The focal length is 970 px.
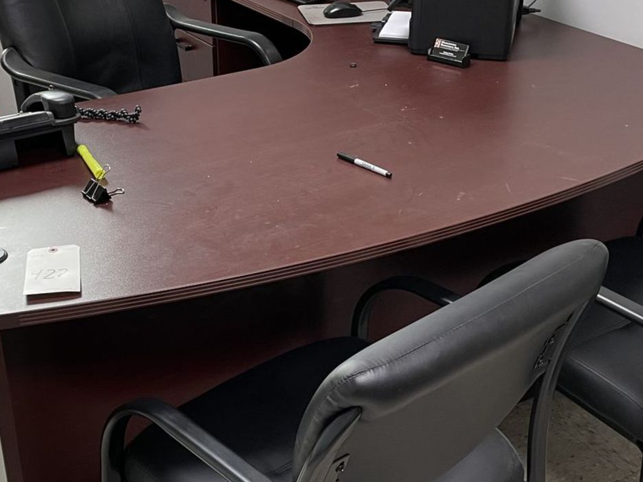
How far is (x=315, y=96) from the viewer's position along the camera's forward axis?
7.16 feet

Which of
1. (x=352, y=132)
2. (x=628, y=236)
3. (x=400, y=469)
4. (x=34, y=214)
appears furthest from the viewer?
(x=628, y=236)

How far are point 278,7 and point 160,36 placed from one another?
359mm

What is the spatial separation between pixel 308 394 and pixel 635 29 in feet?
4.99

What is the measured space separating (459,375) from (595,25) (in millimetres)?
1859

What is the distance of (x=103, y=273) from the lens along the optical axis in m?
1.44

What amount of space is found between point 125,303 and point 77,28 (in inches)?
56.1

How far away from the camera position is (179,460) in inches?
58.3

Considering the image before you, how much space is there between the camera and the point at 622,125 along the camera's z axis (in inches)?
80.4

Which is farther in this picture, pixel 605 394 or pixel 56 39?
pixel 56 39

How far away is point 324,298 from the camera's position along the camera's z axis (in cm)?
192

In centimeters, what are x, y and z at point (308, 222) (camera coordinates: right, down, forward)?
(-2, -3, 160)

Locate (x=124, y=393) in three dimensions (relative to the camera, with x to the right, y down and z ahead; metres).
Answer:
(-0.35, 0.27, 1.70)

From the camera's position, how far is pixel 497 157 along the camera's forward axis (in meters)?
1.87

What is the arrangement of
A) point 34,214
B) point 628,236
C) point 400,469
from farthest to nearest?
point 628,236, point 34,214, point 400,469

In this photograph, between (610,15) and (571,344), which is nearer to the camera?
(571,344)

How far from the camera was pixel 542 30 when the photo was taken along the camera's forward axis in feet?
8.83

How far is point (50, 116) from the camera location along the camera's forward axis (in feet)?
5.80

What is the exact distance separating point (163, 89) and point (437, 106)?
62cm

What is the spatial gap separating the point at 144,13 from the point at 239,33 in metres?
0.27

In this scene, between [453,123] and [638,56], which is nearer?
[453,123]

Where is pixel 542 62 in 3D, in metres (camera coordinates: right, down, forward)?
(0.55, -0.44, 2.43)

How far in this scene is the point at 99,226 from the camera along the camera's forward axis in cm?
159
